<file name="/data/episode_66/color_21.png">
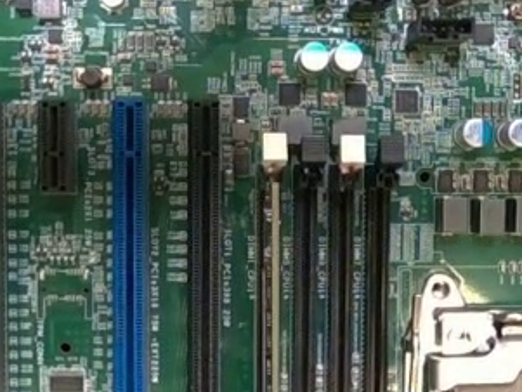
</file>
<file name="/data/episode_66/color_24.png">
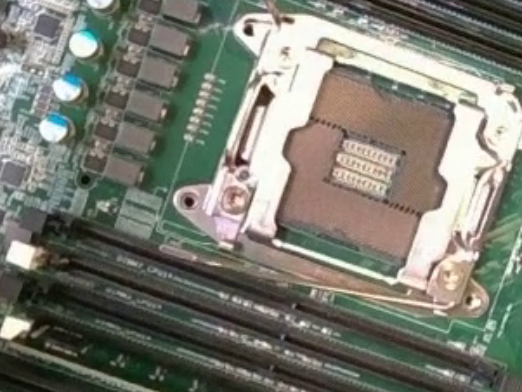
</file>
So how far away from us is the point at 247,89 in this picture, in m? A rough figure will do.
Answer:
I'd estimate 0.21 meters.
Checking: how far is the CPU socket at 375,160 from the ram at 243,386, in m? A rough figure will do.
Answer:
Just about 0.08 meters.
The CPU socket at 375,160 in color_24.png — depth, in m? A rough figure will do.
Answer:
Somewhere near 0.21 meters.
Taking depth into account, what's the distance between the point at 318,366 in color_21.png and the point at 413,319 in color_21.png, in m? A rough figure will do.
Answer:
Around 0.03 meters, point to point.
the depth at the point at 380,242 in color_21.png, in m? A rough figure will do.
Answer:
About 0.20 meters.
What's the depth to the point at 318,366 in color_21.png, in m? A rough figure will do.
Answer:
0.20 meters, roughly.
